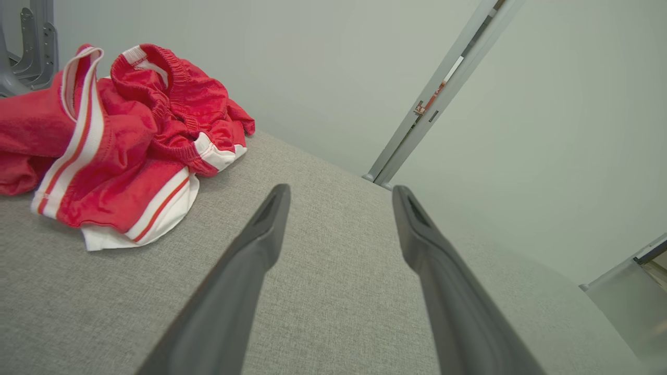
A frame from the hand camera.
1. Please tell me the depth of the spot at (x=203, y=150) as seen from the camera. Use millimetres. Digits only.
250
2. How far does the spot at (x=461, y=182) lie from the point of view of this shot? Use millimetres. Digits only.
798
3. In this image, which is closer: the spot at (x=453, y=299) or the spot at (x=496, y=13)?
spot at (x=453, y=299)
4. Which is further into the scene, the spot at (x=131, y=100) or the spot at (x=250, y=62)?
spot at (x=250, y=62)
